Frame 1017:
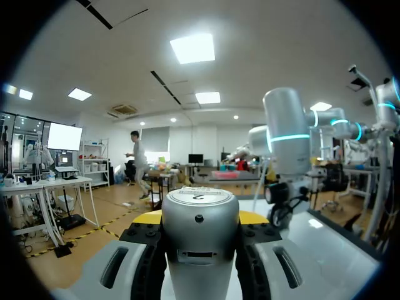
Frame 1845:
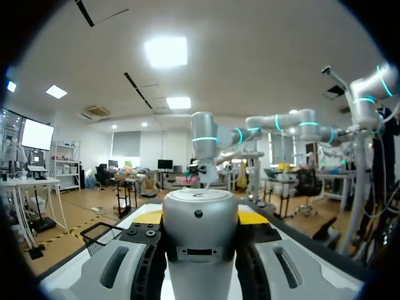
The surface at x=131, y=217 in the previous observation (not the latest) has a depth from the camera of 1.89 meters.
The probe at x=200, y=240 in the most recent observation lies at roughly 0.07 meters from the camera.
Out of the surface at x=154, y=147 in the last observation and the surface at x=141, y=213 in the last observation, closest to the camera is the surface at x=141, y=213 in the last observation.
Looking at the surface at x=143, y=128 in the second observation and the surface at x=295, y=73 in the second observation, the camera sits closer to the surface at x=295, y=73 in the second observation.
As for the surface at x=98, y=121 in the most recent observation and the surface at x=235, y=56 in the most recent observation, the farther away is the surface at x=98, y=121 in the most recent observation.
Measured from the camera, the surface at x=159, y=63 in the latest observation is 1.67 meters away.
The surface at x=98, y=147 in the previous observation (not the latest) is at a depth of 3.73 meters.
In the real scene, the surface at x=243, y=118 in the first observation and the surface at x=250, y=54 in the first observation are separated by 3.17 meters, point to point.
